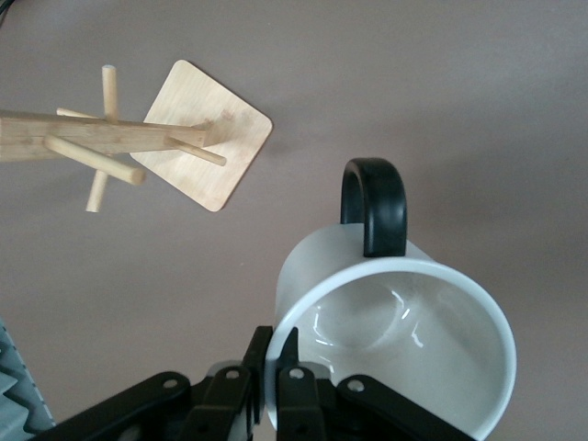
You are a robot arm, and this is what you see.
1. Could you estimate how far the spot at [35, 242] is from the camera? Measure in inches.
Maybe 23.0 in.
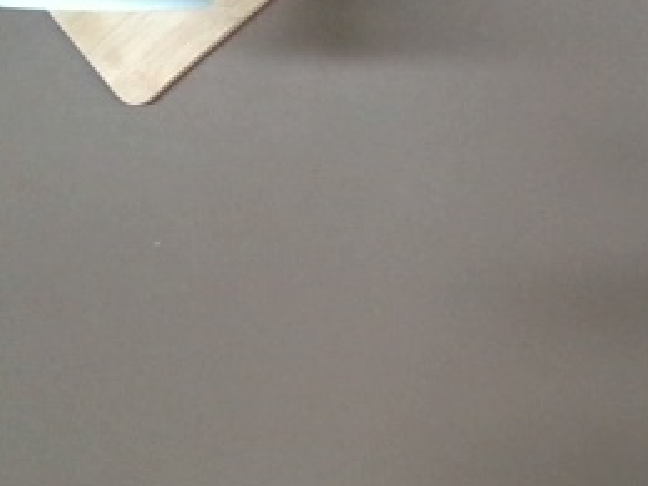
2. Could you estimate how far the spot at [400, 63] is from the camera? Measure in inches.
Maybe 23.9 in.
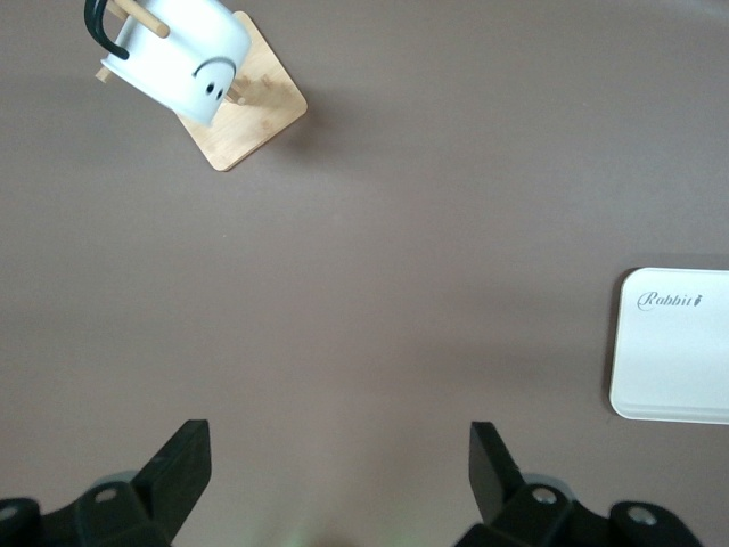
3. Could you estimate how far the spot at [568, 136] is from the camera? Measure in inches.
Maybe 23.7 in.
